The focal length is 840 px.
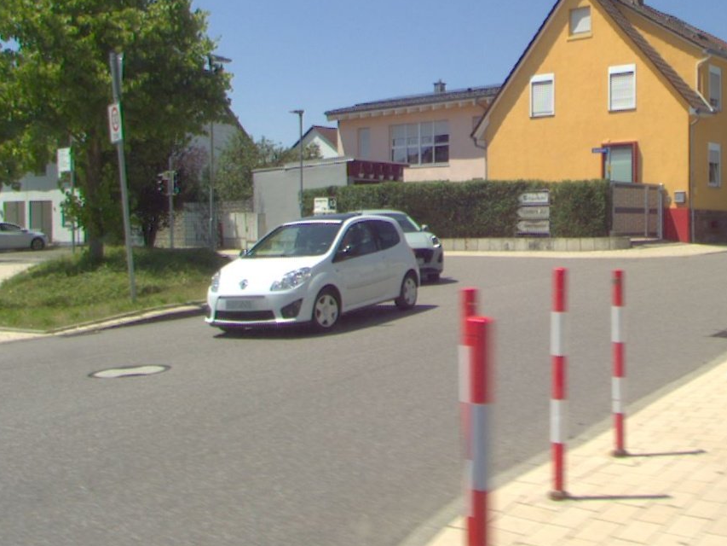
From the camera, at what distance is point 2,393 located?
807 cm

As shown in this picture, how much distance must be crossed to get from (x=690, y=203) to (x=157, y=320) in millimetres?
20328

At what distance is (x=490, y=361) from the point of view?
8336 mm

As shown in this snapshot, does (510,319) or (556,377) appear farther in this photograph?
(510,319)

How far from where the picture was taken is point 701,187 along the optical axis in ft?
92.9

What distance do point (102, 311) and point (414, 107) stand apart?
2781 centimetres

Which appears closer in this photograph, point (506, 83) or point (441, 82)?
point (506, 83)

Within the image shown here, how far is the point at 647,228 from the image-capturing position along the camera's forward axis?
27.4 m

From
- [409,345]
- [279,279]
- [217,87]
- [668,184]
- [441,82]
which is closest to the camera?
[409,345]

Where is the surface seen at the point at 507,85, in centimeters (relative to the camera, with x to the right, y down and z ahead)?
(575, -718, 3265)

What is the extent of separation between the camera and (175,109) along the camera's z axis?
1764 centimetres

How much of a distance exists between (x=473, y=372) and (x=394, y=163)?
28.0 meters

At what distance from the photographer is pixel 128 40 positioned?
56.3ft

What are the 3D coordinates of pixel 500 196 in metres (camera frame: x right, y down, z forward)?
(4.63, -2.47, 27.64)

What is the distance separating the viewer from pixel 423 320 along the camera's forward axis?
11.7 m

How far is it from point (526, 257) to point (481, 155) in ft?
45.7

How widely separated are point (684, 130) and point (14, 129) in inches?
809

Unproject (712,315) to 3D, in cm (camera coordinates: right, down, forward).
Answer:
(480, 57, 1102)

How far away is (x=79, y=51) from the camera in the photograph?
1713 cm

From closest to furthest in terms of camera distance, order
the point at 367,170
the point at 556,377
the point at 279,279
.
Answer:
the point at 556,377
the point at 279,279
the point at 367,170

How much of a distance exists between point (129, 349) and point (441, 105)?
30291mm

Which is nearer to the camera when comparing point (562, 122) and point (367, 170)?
point (562, 122)

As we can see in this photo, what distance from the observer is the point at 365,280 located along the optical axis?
38.5 ft
